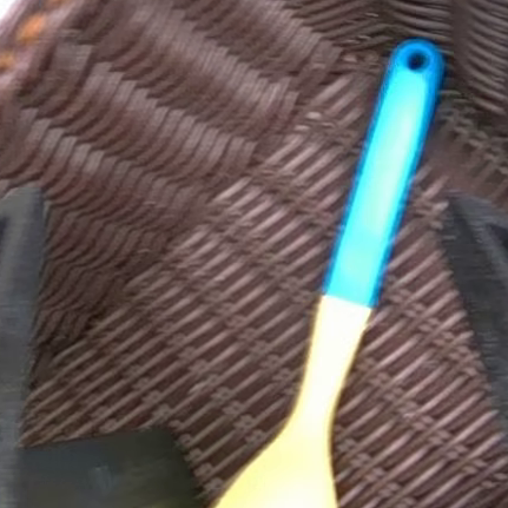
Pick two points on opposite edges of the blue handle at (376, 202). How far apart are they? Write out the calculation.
Actual size ≈ 7.8 cm
Opposite edges: (348, 299), (424, 41)
Size in the image = √((424 − 348)² + (299 − 41)²) = 269 px
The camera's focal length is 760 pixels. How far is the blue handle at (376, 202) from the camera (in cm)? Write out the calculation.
Distance = focal length × actual size ÷ size in the image = 760 × 7.8 ÷ 269 = 22.0 cm
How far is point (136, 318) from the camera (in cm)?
26.9
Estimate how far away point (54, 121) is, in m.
0.193
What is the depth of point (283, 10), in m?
0.212
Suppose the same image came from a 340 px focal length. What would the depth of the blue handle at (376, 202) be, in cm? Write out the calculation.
Distance = focal length × actual size ÷ size in the image = 340 × 7.8 ÷ 269 = 9.9 cm
